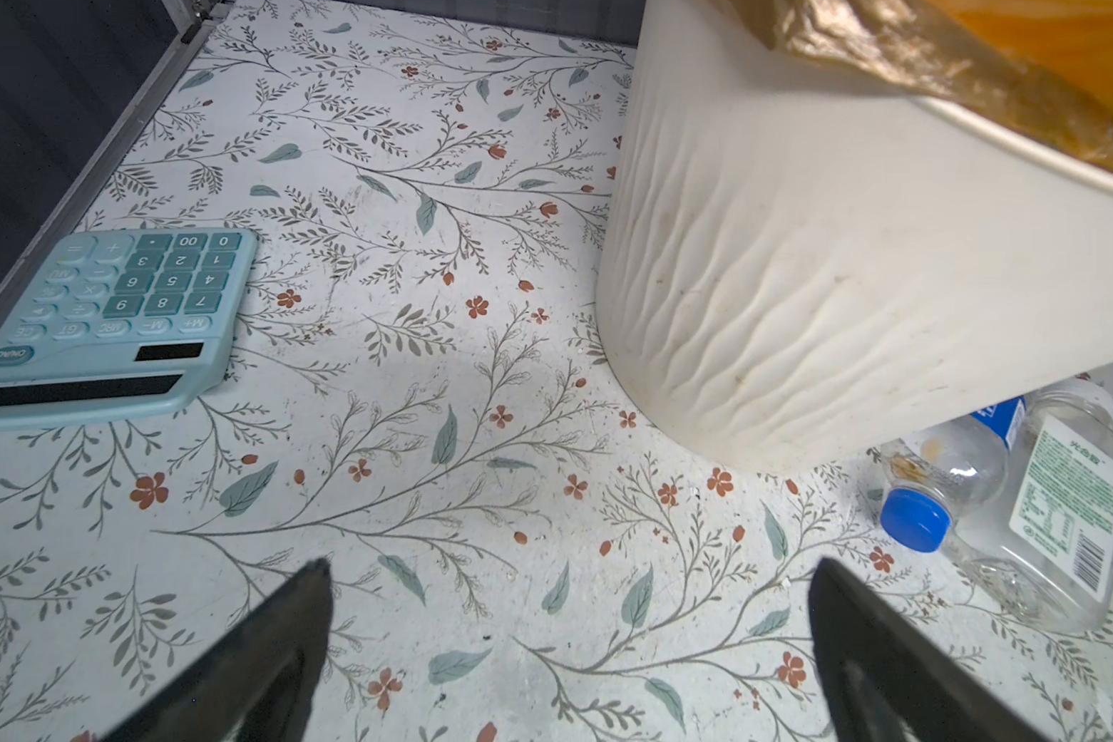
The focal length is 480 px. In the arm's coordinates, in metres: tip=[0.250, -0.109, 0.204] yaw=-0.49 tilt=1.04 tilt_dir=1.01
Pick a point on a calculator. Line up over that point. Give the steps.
Calculator: at (108, 345)
Where the gripper would land: (520, 627)
Gap right in the picture ≈ -0.244 m
Gap up in the picture ≈ 0.130 m
Picture right, in the arm's axes = (cos(yaw), sin(yaw)) = (cos(-0.49), sin(-0.49)) = (0.882, -0.471)
Picture up, in the arm's axes = (-sin(yaw), cos(yaw)) = (0.471, 0.882)
Move = gap right × picture right + gap up × picture up = -0.244 × (0.882, -0.471) + 0.130 × (0.471, 0.882) = (-0.154, 0.230) m
New position = tip + move = (0.250, -0.109) + (-0.154, 0.230) = (0.096, 0.121) m
Length of the move = √((-0.154)² + 0.230²) = 0.277 m
Lined up already (within 0.02 m)? 0.277 ≥ 0.02, so no
